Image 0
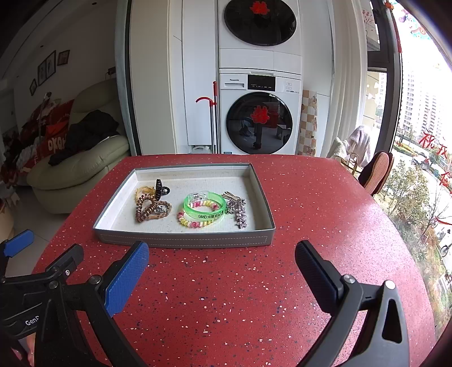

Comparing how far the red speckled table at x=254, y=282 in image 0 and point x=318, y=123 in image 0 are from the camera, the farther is point x=318, y=123 in image 0.
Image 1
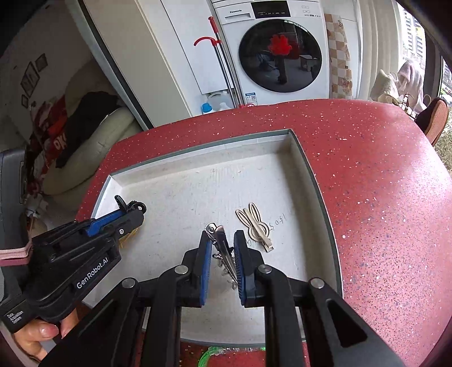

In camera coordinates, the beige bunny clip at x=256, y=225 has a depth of 0.16 metres.
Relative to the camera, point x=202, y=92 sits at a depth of 1.04 metres.
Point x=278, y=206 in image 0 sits 0.32 metres from the camera.
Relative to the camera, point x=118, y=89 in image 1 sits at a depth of 0.72 metres.
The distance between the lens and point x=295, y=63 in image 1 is 0.74 metres.
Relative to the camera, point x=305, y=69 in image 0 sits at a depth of 1.01 metres.
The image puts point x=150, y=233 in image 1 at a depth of 0.20 metres.
